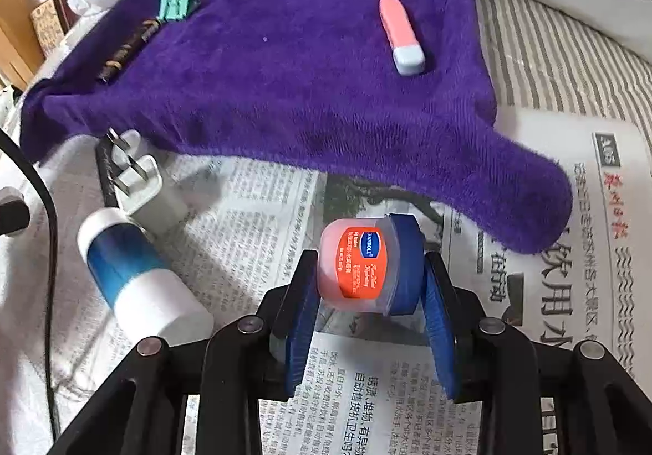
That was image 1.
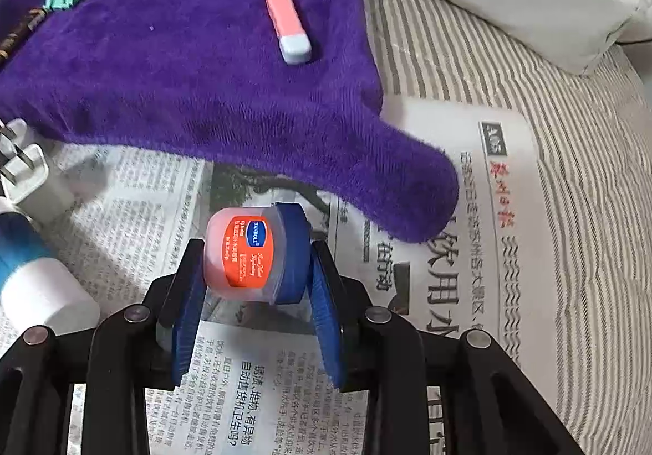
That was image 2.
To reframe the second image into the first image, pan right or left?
left
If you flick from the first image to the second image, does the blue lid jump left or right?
left
